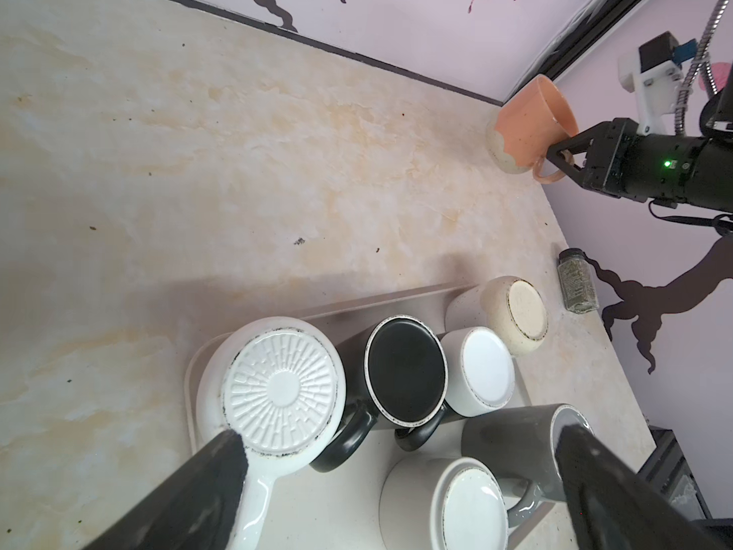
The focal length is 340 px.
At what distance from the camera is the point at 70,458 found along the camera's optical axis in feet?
0.799

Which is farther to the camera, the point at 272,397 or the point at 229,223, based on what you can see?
the point at 229,223

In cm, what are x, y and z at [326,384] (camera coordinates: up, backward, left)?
(-7.0, -24.1, 2.6)

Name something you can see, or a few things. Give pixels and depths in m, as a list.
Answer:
- white ribbed mug [285,389]: 0.229 m

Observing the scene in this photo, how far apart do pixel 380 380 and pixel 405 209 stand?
0.270 metres

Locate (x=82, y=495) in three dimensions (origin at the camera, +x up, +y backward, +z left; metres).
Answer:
(-0.130, -0.240, 0.178)

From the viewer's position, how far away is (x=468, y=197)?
0.548m

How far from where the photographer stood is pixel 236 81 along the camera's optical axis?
405 millimetres

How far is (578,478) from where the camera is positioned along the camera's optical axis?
3.26 inches

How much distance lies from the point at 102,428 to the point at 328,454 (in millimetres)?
155

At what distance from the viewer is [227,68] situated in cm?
40.6

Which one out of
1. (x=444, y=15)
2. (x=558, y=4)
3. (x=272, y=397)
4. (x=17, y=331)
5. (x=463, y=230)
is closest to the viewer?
(x=272, y=397)

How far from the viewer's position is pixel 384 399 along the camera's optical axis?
24.9 centimetres

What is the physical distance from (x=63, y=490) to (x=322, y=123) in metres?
0.399

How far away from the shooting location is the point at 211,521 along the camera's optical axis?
9.1 centimetres

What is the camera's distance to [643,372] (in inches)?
24.95

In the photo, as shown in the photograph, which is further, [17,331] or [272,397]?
[17,331]

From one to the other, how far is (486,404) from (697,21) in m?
0.725
